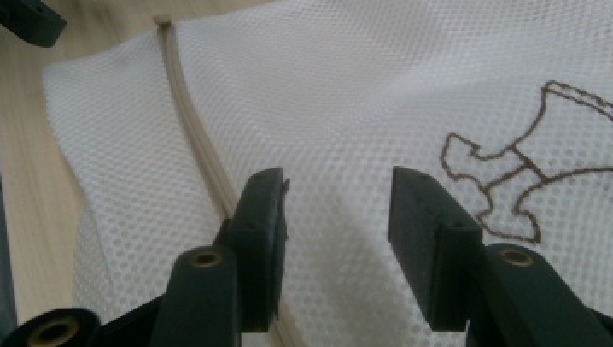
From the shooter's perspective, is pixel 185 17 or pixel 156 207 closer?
pixel 156 207

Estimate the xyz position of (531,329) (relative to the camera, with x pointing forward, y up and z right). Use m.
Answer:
(0.050, -0.021, 0.030)

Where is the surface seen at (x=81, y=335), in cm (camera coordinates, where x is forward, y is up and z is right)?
(5.4, -2.4, -3.3)

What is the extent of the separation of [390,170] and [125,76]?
0.550 feet

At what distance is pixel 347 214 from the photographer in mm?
153

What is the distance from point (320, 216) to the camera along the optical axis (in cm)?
15.6

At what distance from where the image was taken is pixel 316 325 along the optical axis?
0.461ft

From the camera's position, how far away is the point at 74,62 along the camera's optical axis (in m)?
0.231

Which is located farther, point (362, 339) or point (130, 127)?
point (130, 127)

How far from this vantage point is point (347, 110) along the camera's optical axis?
201mm

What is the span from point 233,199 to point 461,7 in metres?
0.189

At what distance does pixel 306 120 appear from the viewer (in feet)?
0.649

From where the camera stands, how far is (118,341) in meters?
0.059

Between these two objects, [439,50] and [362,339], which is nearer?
[362,339]

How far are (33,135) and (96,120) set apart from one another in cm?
3.8

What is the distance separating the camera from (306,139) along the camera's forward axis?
7.28 inches

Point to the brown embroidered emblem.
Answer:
(548, 159)

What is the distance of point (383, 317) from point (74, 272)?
0.452ft
